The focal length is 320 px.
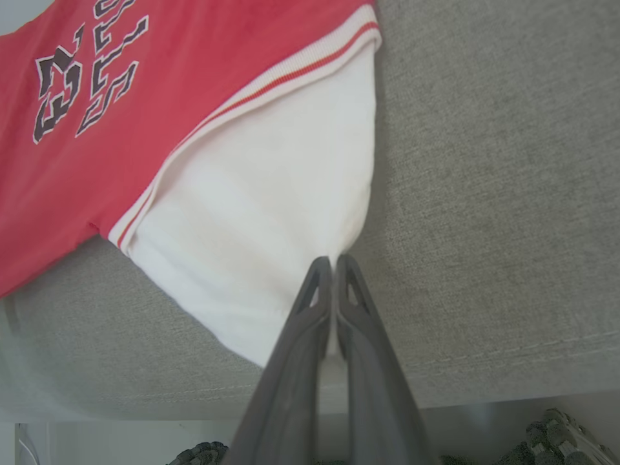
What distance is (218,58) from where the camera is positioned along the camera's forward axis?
0.174 metres

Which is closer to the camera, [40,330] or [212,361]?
[212,361]

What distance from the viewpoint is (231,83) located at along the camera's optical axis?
0.530 ft

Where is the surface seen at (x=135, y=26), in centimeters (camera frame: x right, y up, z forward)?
(-11.3, 13.4, 22.5)

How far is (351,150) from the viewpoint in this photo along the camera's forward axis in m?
0.131

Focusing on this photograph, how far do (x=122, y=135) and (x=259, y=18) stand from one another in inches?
4.40

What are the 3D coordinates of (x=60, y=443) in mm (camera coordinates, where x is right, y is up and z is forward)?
(-688, -580, 871)

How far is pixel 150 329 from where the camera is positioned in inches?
8.24

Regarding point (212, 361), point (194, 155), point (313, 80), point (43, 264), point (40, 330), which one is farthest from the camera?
point (40, 330)

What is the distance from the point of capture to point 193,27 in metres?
0.190

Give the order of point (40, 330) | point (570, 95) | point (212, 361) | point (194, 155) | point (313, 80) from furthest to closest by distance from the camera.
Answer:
point (40, 330) → point (212, 361) → point (194, 155) → point (313, 80) → point (570, 95)

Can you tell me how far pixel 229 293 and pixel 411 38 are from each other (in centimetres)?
13.5

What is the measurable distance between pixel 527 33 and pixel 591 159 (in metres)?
0.050

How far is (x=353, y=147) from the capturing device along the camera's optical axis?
0.131 m

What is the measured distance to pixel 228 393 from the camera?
190 mm

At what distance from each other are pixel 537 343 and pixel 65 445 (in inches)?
46.87

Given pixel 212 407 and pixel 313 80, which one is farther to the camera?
pixel 212 407

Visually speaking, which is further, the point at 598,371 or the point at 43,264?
the point at 43,264

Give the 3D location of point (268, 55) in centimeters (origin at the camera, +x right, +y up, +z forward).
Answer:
(-1.8, 8.0, 15.2)

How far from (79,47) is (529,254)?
0.341 m

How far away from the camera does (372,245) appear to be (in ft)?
0.425

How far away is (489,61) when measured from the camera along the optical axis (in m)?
0.111
